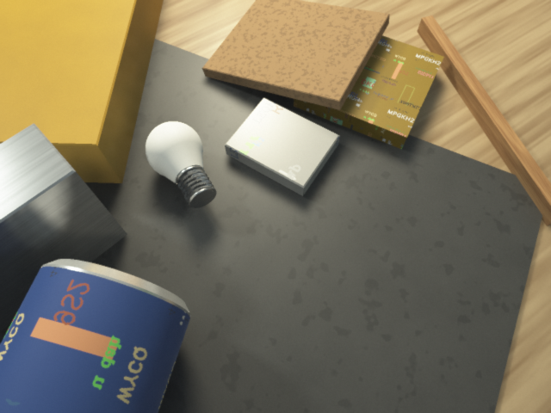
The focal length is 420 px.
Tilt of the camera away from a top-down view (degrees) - 26 degrees
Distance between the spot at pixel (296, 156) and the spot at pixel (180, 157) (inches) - 2.6 inches
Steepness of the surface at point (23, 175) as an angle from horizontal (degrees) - 0 degrees
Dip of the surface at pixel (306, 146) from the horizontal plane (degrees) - 0 degrees
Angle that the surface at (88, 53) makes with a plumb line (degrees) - 90 degrees
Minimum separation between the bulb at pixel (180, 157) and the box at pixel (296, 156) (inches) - 0.5 inches
